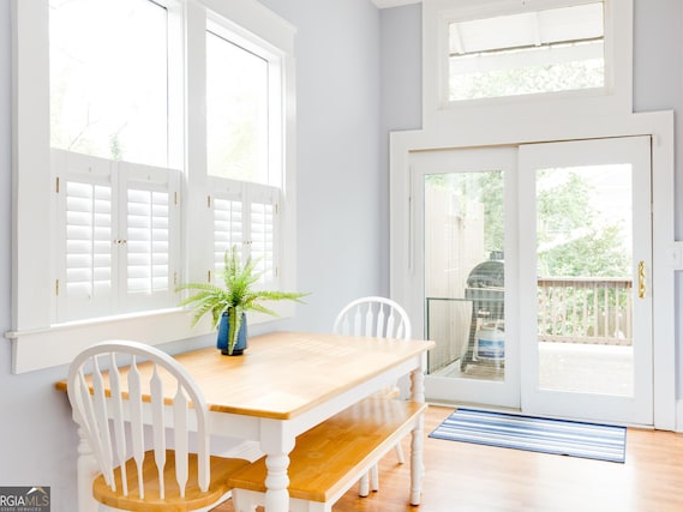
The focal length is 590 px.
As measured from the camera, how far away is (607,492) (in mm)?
2658

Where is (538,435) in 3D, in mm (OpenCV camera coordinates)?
(1167, 1067, 3447)

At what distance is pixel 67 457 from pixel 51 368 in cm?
32

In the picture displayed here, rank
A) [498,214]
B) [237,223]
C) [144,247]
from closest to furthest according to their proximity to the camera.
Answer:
1. [144,247]
2. [237,223]
3. [498,214]

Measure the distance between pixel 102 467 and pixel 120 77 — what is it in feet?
4.63

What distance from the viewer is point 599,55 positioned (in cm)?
375

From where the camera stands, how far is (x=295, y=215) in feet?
10.5

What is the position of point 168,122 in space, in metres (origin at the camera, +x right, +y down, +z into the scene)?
(-0.71, -0.55, 2.45)

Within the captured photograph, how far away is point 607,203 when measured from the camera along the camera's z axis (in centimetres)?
368

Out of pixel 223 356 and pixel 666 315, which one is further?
pixel 666 315

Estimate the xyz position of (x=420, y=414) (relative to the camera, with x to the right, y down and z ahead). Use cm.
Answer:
(34, 68, 249)

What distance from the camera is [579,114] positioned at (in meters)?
3.75

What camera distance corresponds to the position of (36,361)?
1.81 metres

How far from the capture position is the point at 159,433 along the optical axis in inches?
61.8

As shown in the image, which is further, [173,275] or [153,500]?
[173,275]

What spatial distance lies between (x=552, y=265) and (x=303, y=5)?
7.37 feet

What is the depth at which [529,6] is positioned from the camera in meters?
3.92

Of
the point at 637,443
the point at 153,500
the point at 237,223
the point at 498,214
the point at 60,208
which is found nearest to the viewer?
the point at 153,500

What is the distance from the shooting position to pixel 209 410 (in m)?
1.65

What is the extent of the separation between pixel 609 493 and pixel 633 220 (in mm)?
1736

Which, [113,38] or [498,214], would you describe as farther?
[498,214]

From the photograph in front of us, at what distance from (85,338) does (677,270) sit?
327cm

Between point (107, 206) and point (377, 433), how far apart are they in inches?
50.4
